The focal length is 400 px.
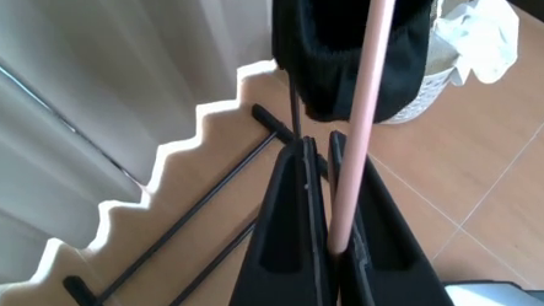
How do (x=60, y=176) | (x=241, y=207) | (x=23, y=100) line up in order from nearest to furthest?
(x=23, y=100) → (x=60, y=176) → (x=241, y=207)

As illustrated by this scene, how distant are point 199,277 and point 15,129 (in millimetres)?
593

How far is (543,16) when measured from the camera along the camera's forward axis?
1.39 m

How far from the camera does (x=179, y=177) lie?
1.25 metres

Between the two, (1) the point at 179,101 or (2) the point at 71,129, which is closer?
(2) the point at 71,129

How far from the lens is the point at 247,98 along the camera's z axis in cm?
133.4

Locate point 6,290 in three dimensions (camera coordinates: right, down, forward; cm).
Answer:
(-76.0, 39.6, 115.3)

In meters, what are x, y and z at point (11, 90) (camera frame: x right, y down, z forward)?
(-0.460, -0.110, 0.726)

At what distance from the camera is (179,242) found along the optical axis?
1.18 metres

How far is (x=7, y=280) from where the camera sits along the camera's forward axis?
107.9 centimetres

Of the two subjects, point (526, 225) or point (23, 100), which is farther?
point (526, 225)

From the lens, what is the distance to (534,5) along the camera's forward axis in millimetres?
1390

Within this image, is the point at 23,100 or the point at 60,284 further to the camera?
the point at 60,284

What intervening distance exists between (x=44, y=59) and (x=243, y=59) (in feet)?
1.91

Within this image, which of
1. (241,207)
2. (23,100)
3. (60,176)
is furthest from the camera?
(241,207)

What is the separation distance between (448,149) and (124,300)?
1056mm

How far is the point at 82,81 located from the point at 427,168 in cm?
94.8

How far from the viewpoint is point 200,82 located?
1.11 m

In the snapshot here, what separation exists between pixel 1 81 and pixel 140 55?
0.870 ft

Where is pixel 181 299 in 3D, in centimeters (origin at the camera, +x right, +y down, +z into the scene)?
(-25.2, 40.7, 110.3)

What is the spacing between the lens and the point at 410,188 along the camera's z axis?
1170 mm

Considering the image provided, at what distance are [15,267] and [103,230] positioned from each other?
236mm

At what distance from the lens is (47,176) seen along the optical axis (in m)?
0.94
